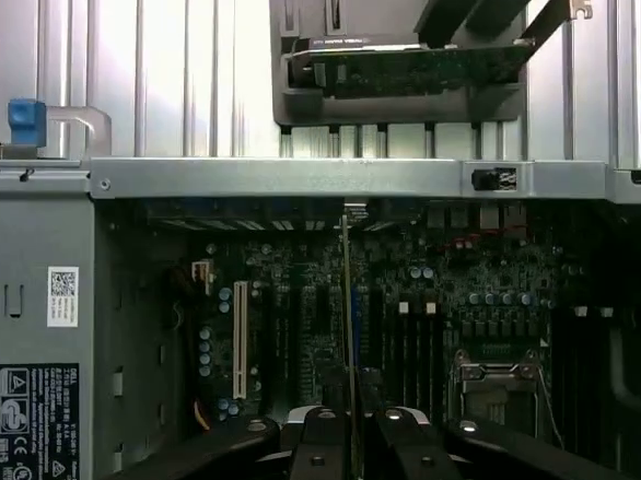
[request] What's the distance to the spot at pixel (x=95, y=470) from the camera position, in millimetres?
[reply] approximately 188mm
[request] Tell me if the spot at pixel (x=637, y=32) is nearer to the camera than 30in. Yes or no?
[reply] yes
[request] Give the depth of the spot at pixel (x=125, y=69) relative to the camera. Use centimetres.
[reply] approximately 34.8cm
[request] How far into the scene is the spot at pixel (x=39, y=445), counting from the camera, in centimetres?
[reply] approximately 18.3cm
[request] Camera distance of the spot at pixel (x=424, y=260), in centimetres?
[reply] approximately 33.8cm
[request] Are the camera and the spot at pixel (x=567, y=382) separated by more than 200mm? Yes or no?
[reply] yes
